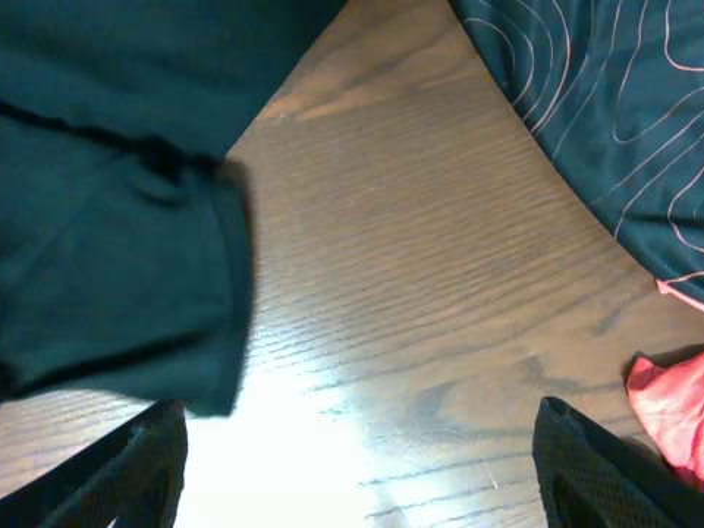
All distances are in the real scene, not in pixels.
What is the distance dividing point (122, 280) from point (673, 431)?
14.24 inches

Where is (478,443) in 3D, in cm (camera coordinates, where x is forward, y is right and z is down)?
(30.8, 8.3, 11.7)

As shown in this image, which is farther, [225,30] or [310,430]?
[310,430]

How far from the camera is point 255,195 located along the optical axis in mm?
286

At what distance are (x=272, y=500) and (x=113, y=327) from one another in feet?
0.48

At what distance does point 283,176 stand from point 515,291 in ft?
0.53

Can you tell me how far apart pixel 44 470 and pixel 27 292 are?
0.11m

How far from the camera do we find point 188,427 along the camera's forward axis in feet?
0.97

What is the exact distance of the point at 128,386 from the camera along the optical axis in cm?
29.0

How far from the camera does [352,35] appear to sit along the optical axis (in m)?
0.28

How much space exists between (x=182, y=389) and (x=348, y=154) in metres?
0.17

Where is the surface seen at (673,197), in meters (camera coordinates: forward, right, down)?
(0.277, 0.190, -0.039)

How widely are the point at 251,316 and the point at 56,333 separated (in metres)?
0.12

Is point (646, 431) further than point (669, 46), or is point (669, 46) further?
point (646, 431)

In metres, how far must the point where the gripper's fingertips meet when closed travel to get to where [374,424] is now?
0.22

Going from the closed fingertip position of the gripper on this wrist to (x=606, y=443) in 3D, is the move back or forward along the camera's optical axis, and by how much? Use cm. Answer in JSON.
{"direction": "back", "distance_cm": 2.3}

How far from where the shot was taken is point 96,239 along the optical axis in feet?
0.93

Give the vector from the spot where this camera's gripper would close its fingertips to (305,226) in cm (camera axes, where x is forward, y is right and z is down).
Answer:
(19.5, -2.9, -5.7)

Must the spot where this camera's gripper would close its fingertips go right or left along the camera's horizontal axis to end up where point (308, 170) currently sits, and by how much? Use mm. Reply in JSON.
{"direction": "left", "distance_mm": 27}

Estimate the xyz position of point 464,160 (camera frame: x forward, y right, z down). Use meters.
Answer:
(0.293, 0.069, -0.064)

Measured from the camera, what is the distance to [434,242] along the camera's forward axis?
0.970ft

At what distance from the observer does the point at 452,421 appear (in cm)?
30.6

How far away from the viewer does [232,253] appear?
28.8 centimetres

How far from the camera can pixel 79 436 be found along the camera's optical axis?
291 mm
